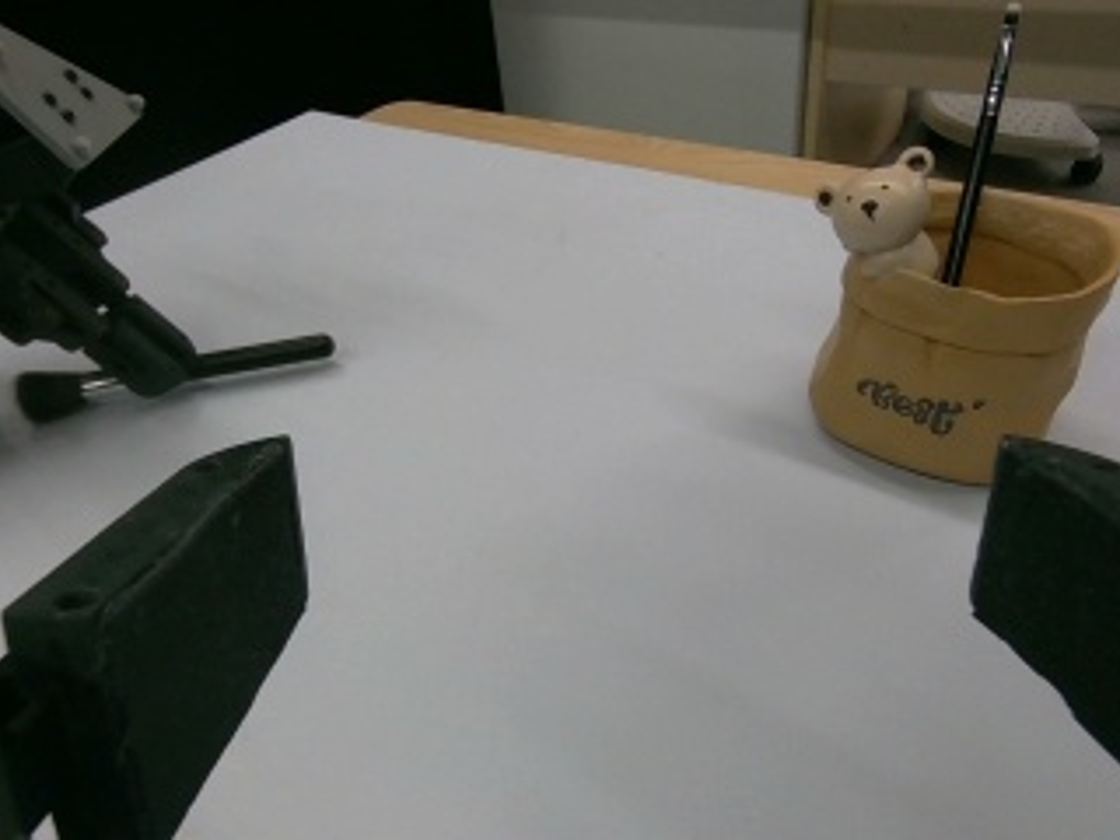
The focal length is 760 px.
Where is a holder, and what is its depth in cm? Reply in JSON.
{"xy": [957, 330], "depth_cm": 22.4}
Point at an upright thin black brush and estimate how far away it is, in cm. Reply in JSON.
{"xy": [978, 141], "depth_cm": 25.5}
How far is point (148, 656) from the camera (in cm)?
6.3
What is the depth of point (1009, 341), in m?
0.219
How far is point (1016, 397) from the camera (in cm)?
23.1
